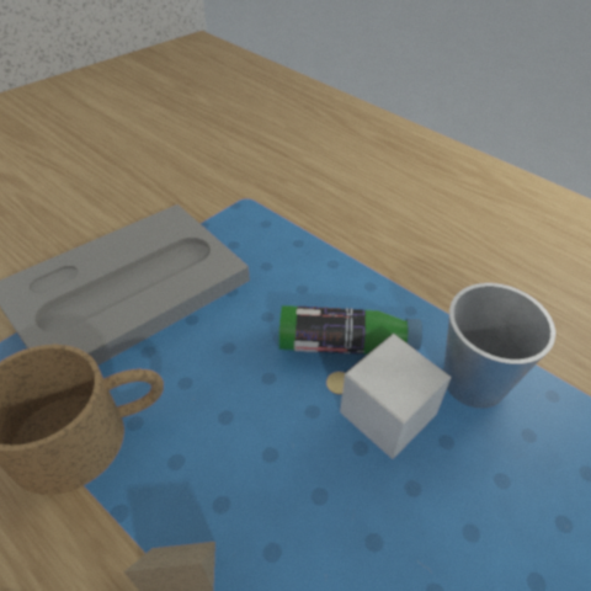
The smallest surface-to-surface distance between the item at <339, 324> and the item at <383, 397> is 1.2 cm.
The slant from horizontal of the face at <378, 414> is 90°.
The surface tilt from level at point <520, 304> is 81°.
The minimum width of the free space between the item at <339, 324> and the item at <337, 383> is 1.8 cm.
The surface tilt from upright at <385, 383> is 90°.
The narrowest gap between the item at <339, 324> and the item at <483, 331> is 2.3 cm.
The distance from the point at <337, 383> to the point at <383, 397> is 8.3 cm.
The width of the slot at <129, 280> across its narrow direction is 4.5 cm.
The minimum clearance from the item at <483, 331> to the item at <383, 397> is 1.8 cm.
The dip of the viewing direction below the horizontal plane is 47°.
